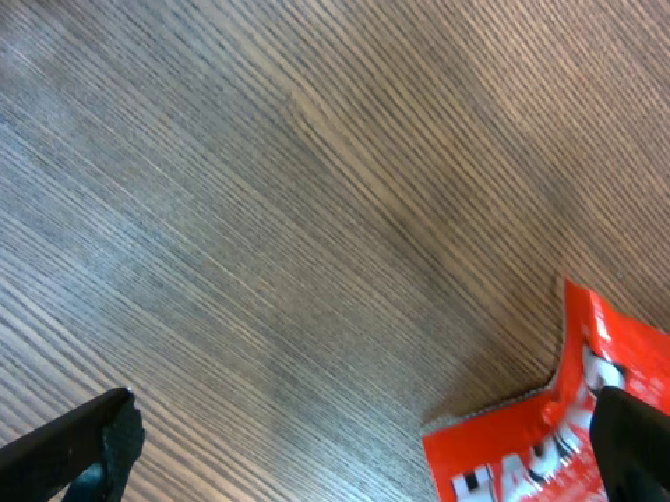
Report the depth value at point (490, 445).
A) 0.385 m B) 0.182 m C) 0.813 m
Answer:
B
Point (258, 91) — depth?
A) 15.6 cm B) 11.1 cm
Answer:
A
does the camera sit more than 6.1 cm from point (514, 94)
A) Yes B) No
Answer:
A
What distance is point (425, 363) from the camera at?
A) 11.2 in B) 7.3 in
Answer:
B
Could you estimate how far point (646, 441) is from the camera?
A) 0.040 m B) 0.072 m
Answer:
B
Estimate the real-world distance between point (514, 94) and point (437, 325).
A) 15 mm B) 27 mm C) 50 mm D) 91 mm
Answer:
D
